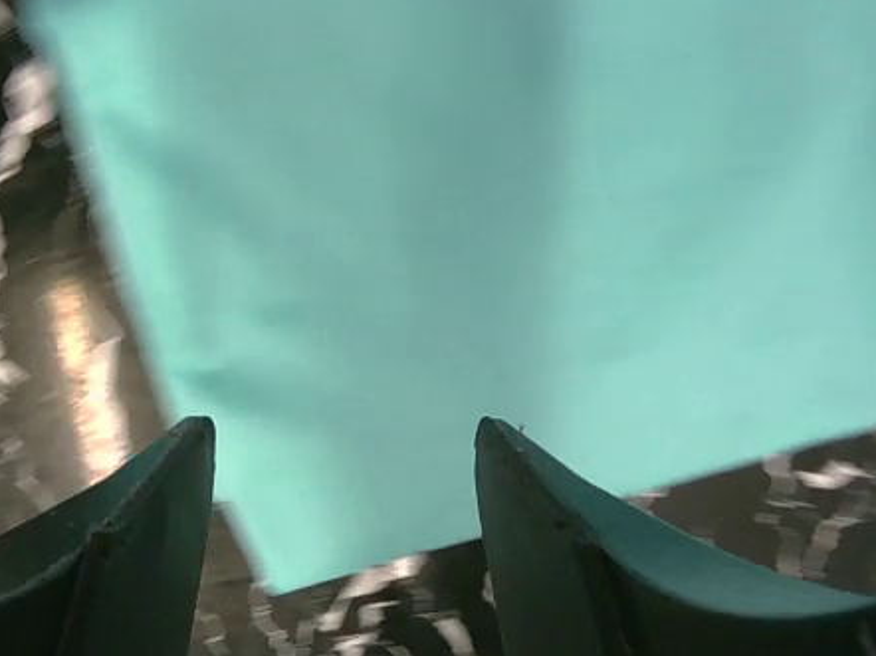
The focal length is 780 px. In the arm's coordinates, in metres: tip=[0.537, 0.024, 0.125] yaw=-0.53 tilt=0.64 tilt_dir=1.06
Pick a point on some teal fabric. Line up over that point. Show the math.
Teal fabric: at (565, 143)
Spot straight below the gripper: (353, 314)
Gap right in the picture ≈ 0.068 m
Gap up in the picture ≈ 0.055 m
Picture right, in the arm's axes = (cos(yaw), sin(yaw)) = (cos(-0.53), sin(-0.53)) = (0.863, -0.506)
Picture up, in the arm's axes = (-sin(yaw), cos(yaw)) = (0.506, 0.863)
Move = gap right × picture right + gap up × picture up = 0.068 × (0.863, -0.506) + 0.055 × (0.506, 0.863) = (0.087, 0.013) m
Target = tip + move = (0.537, 0.024) + (0.087, 0.013) = (0.624, 0.037) m
Distance to move = √(0.087² + 0.013²) = 0.088 m
Already lined up (within 0.02 m)? 0.088 ≥ 0.02, so no
